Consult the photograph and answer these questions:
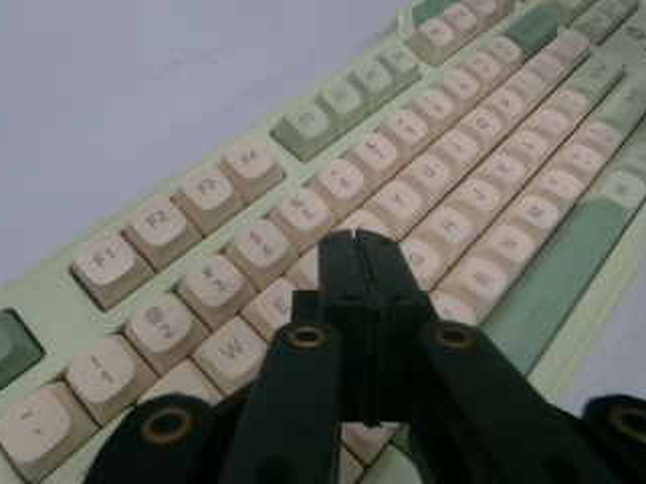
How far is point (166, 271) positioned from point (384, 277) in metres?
0.082

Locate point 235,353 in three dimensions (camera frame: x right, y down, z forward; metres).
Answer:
(-0.025, 0.031, 0.122)

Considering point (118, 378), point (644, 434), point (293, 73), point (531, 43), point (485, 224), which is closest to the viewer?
point (644, 434)

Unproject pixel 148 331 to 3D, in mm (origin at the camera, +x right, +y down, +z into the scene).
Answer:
(-48, 25, 119)

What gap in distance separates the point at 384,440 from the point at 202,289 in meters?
0.064

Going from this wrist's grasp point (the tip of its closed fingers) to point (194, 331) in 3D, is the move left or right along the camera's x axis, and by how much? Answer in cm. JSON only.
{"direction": "left", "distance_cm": 4.2}

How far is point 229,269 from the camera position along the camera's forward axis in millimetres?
132

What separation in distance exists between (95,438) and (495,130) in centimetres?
17.4

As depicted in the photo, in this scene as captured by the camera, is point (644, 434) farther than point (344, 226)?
No

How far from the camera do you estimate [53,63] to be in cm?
22.9

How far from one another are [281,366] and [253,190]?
3.85 inches

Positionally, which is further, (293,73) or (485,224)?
(293,73)

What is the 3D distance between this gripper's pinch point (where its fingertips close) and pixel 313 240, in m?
0.034

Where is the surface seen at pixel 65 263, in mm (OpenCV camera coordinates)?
(-80, 7, 133)

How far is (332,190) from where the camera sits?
15.1 cm

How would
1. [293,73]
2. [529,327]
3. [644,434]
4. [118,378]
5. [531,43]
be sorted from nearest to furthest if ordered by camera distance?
[644,434] → [118,378] → [529,327] → [531,43] → [293,73]

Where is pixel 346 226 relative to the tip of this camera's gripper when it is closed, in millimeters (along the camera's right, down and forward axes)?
(2, -13, 34)

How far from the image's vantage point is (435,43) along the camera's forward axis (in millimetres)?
199

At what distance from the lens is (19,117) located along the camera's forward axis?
0.676 feet

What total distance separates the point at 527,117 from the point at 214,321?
0.156 metres

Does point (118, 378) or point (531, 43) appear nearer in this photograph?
point (118, 378)

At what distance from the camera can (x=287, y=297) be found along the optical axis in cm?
13.2

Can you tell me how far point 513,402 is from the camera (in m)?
0.055

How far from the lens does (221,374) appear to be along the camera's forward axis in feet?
0.389

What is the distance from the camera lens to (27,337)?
0.120m

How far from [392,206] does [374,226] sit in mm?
11

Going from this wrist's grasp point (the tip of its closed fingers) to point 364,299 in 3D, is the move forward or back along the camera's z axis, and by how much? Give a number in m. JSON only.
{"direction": "back", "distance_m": 0.038}
